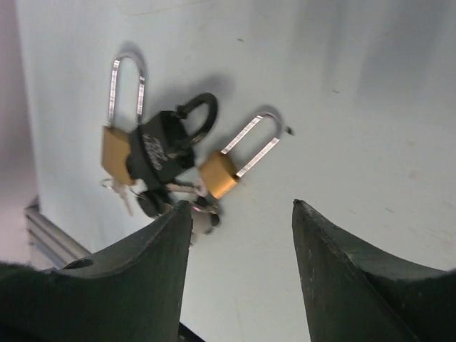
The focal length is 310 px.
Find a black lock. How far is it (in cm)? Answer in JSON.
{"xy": [162, 156], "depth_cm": 25.0}
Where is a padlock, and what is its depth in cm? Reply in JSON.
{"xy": [221, 174], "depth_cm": 23.0}
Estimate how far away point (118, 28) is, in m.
0.292
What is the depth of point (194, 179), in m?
0.269
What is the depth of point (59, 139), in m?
0.415
